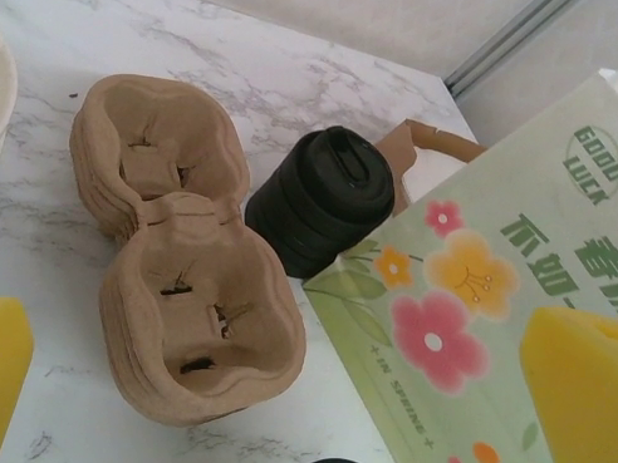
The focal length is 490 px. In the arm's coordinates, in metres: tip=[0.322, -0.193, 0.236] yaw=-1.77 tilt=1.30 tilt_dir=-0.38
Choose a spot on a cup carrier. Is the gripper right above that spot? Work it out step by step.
Cup carrier: pixel (180, 252)
Where the gripper would land: below the image
Error right in the image ≈ 0.032 m
Error up in the image ≈ 0.115 m
Image right, in the arm's axes = (cos(yaw), sin(yaw)) = (cos(-1.77), sin(-1.77)) = (-0.198, -0.980)
Image up, in the arm's axes = (-sin(yaw), cos(yaw)) = (0.980, -0.198)
Move = error right × image right + error up × image up = 0.032 × (-0.198, -0.980) + 0.115 × (0.980, -0.198) = (0.106, -0.054) m
Target = tip + move = (0.322, -0.193) + (0.106, -0.054) = (0.428, -0.247) m
Length of the move = √(0.106² + (-0.054)²) = 0.119 m
Lined up (within 0.02 m)? 0.119 ≥ 0.02, so no
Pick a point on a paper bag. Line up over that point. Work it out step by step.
Paper bag: pixel (462, 315)
Where the gripper would land: below the image
Error right in the image ≈ 0.201 m
Error up in the image ≈ 0.100 m
Image right, in the arm's axes = (cos(yaw), sin(yaw)) = (cos(-1.77), sin(-1.77)) = (-0.198, -0.980)
Image up, in the arm's axes = (-sin(yaw), cos(yaw)) = (0.980, -0.198)
Move = error right × image right + error up × image up = 0.201 × (-0.198, -0.980) + 0.100 × (0.980, -0.198) = (0.058, -0.217) m
Target = tip + move = (0.322, -0.193) + (0.058, -0.217) = (0.380, -0.410) m
Length of the move = √(0.058² + (-0.217)²) = 0.225 m
Lined up before the move (within 0.02 m)? 0.225 ≥ 0.02, so no
